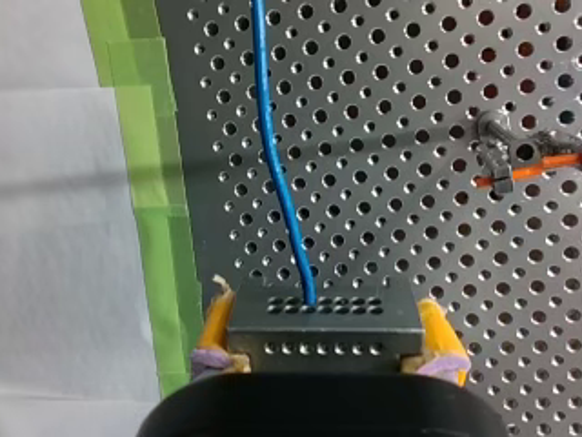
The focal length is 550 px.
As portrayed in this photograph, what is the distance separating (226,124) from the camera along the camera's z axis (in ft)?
1.172

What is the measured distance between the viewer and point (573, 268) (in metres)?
0.323

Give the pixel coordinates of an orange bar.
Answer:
[548, 164]

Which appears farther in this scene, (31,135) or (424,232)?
(31,135)

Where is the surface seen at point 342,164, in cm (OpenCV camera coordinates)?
(3.3, -3.4, 34.9)

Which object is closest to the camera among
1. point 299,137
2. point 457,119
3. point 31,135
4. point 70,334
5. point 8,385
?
point 457,119

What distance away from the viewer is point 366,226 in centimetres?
34.9

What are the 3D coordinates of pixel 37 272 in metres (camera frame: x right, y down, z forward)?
(-0.195, 0.041, 0.432)

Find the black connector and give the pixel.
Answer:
[322,334]

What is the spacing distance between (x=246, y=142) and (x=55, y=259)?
180 mm

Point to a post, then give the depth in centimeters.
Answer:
(513, 152), 20.4 centimeters

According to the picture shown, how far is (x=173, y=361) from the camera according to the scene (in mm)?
411

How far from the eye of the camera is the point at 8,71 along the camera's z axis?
0.389 m

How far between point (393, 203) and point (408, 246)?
30mm

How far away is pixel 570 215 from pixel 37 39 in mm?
359

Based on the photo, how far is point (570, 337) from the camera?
0.333 metres

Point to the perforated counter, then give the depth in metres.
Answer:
(404, 110), 0.327 metres

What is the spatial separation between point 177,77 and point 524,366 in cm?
29.1

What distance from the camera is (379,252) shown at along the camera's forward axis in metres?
0.351

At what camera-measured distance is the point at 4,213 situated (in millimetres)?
426

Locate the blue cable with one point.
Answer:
[271,155]

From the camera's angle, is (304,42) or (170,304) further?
(170,304)
